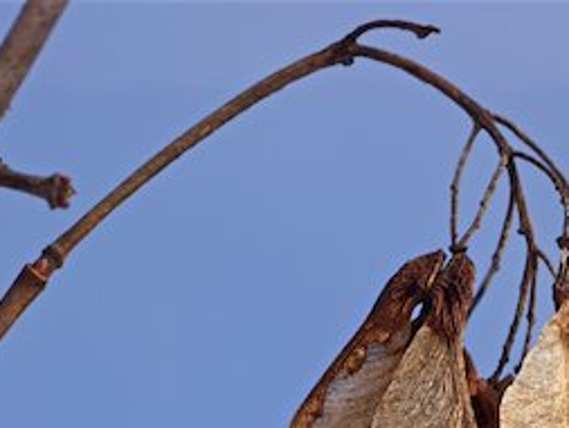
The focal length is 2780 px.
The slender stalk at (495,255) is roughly 0.1 cm across.
